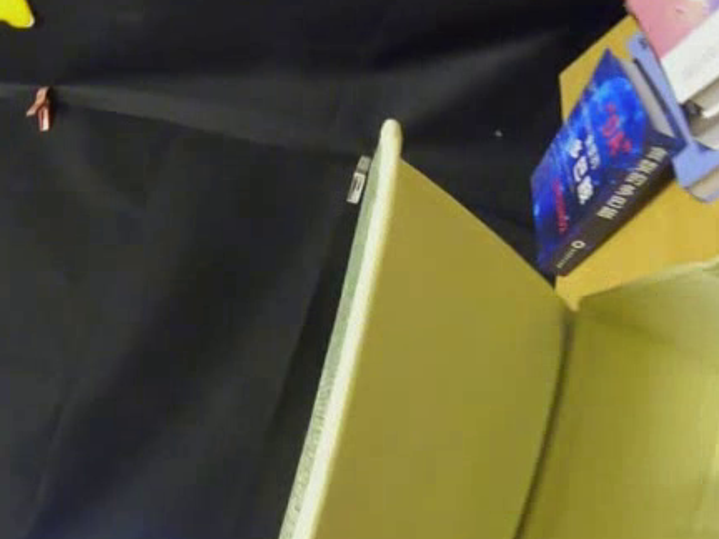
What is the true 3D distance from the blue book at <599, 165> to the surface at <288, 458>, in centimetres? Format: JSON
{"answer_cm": 76}
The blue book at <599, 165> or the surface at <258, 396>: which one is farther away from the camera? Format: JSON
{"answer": "surface at <258, 396>"}
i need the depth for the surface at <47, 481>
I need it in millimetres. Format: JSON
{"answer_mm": 845}
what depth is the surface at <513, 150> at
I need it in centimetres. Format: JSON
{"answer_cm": 108}
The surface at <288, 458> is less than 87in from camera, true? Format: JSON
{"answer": true}
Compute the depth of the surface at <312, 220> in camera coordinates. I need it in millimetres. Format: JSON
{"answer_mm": 1098}
